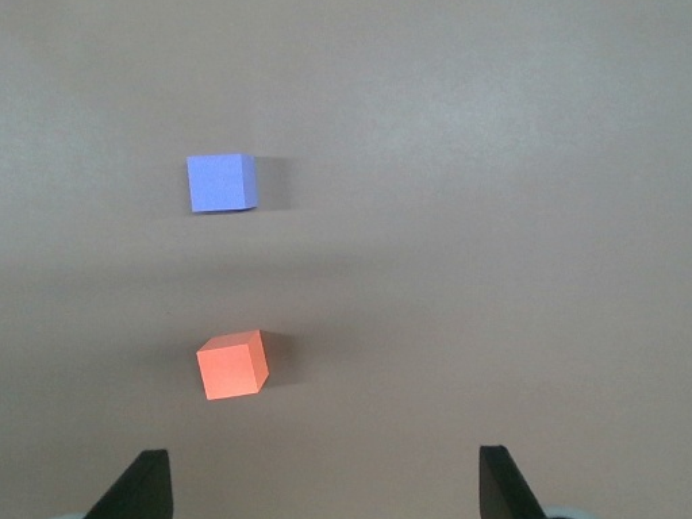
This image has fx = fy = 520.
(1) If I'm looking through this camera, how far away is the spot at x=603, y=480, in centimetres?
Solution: It's roughly 66.4 centimetres from the lens.
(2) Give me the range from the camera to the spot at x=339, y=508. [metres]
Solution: 0.693 metres.
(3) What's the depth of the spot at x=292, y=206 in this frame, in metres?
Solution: That's 0.630 metres.
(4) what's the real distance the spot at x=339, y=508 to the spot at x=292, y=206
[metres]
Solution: 0.406 metres or so.
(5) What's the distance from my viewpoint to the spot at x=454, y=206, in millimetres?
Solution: About 618 millimetres.
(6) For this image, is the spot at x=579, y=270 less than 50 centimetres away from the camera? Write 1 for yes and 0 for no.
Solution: 0
